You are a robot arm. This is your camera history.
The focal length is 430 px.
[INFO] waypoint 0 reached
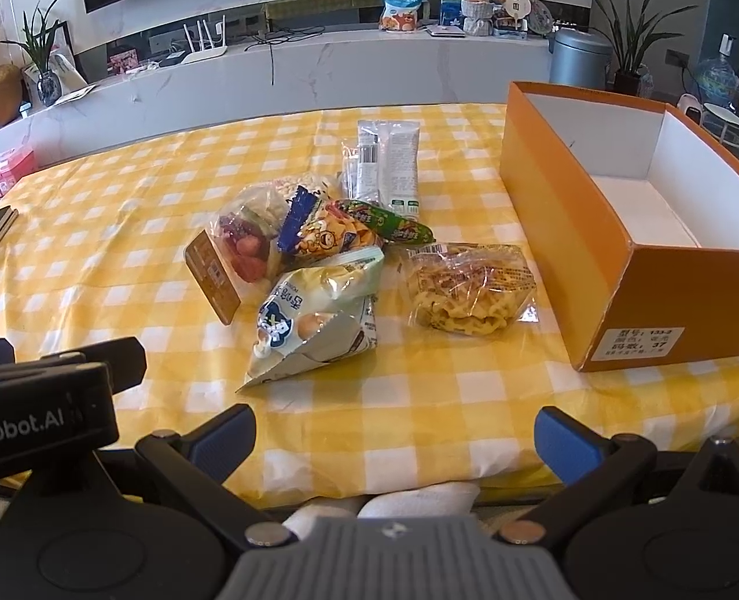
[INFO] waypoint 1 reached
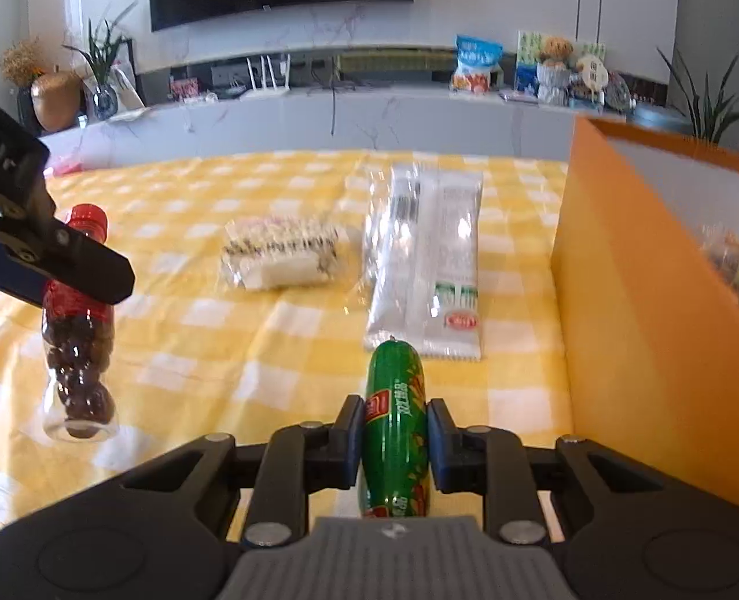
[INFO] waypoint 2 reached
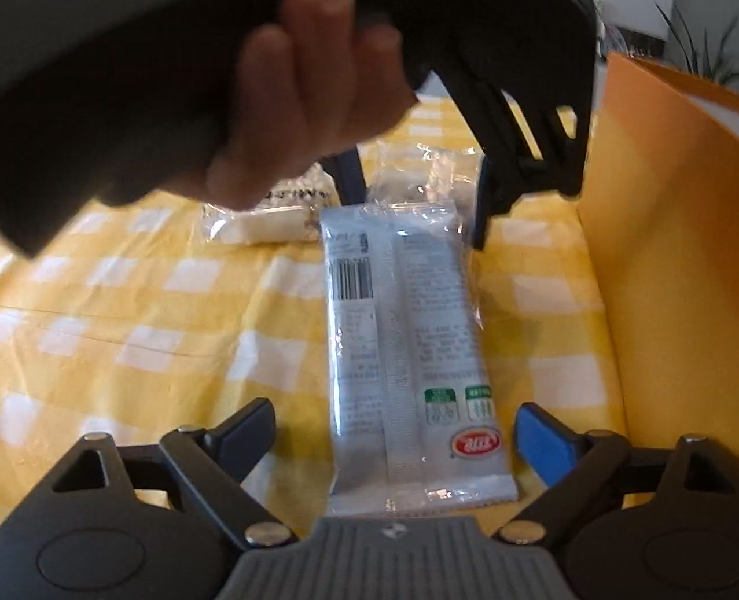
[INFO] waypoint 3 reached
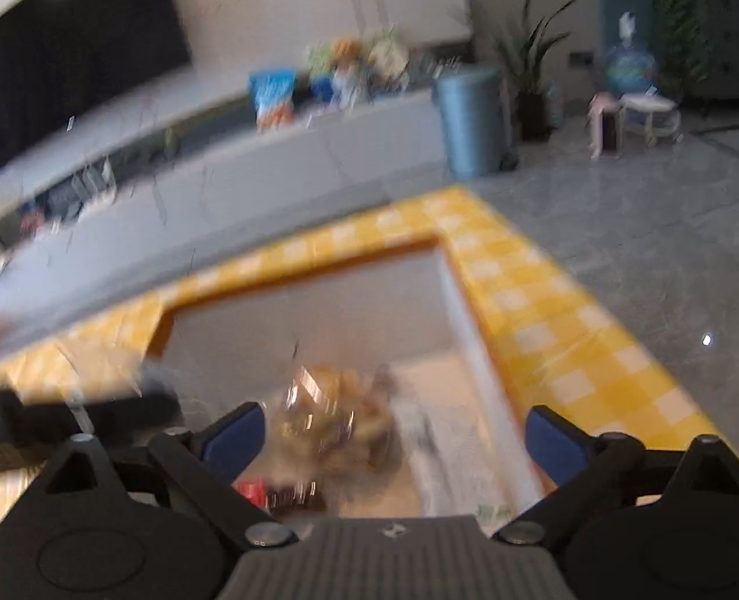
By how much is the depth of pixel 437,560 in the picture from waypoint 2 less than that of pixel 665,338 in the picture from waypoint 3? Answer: 75.6cm
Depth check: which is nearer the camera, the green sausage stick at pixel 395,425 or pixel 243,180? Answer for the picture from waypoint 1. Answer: The green sausage stick at pixel 395,425
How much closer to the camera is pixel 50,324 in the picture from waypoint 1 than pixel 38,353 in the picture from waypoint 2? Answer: 6.0cm
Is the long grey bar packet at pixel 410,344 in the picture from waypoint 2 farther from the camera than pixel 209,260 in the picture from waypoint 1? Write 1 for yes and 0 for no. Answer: 0
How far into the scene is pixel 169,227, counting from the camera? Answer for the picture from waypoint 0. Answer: 45.8cm
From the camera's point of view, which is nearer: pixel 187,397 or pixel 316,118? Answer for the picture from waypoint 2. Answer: Pixel 316,118
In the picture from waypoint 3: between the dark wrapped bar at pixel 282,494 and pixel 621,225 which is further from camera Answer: Pixel 621,225
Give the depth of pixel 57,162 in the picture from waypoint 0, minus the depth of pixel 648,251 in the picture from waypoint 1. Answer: 172.1cm
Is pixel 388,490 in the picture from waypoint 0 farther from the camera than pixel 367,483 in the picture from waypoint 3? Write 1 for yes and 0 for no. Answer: 0
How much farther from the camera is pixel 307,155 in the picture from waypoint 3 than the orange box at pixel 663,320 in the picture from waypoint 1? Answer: 155.8cm
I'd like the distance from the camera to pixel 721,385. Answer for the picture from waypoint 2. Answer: 8.9cm
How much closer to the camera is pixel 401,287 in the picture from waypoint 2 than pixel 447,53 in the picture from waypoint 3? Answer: 158.4cm
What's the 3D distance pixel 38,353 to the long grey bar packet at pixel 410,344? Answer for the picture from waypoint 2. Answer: 20.7cm
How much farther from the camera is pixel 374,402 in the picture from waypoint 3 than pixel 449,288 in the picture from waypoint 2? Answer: 10.6cm
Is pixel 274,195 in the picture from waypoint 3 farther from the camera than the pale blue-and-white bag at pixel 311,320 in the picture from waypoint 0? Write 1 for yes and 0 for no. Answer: 1
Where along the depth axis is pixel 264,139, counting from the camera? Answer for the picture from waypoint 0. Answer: 60.2cm
